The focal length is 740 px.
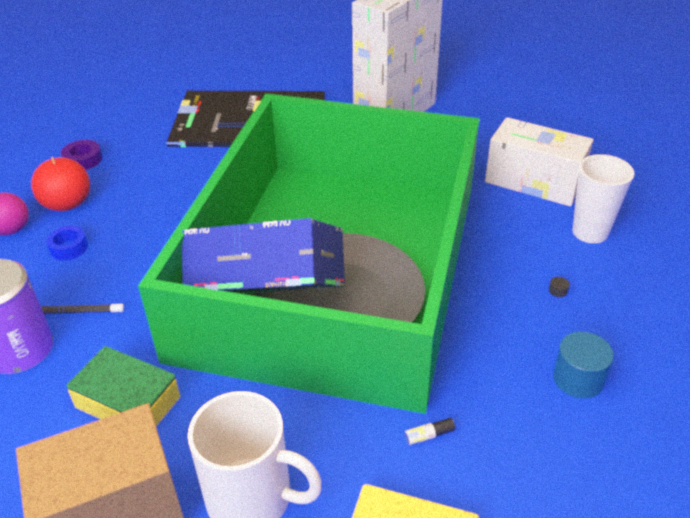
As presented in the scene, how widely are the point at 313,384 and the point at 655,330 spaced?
1.318 feet

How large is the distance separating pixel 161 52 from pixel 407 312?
0.826m

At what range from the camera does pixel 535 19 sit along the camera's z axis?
149.1 cm

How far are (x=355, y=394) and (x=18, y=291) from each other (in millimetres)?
364

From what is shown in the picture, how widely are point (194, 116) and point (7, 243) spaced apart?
0.366m

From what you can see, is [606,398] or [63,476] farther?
[606,398]

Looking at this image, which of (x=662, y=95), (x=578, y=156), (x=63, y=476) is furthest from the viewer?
(x=662, y=95)

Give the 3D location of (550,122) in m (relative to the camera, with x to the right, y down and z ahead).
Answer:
(0.335, -0.222, 1.195)

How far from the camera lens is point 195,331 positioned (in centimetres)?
77.5

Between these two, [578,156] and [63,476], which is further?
[578,156]

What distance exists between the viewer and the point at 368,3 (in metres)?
1.042

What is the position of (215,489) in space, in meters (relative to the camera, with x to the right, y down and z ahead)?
(-0.110, 0.196, 0.634)

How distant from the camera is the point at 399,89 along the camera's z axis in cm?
112.9

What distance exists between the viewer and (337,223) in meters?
1.005

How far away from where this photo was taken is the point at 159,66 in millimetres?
1361

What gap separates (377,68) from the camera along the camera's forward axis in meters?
1.085

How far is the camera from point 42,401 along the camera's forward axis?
79.4 cm

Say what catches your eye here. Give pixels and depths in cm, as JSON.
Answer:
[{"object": "battery", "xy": [430, 431], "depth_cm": 74.0}, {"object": "ball", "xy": [4, 213], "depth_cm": 96.5}, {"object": "box", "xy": [264, 257], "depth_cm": 77.6}, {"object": "cup", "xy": [599, 196], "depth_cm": 91.1}]
